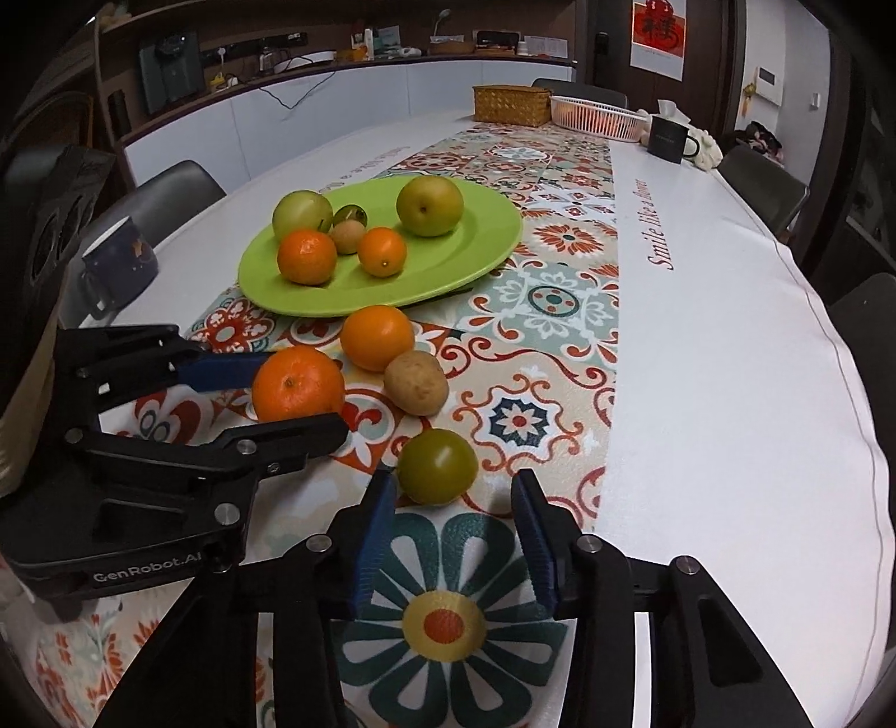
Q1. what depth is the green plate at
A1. I'd estimate 23.2 cm.

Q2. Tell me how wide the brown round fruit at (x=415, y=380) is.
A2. Around 2.4 cm, I'd say.

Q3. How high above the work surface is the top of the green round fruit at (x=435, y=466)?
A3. Its top is 2.4 cm up.

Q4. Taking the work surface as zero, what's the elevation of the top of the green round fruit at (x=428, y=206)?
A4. It reaches 5.0 cm.

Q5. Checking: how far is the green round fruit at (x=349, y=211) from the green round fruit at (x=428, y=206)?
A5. That's roughly 6.8 cm.

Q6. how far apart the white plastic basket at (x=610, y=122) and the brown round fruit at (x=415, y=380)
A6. I'd say 81.9 cm.

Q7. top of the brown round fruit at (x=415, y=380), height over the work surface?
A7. Its top is 2.5 cm up.

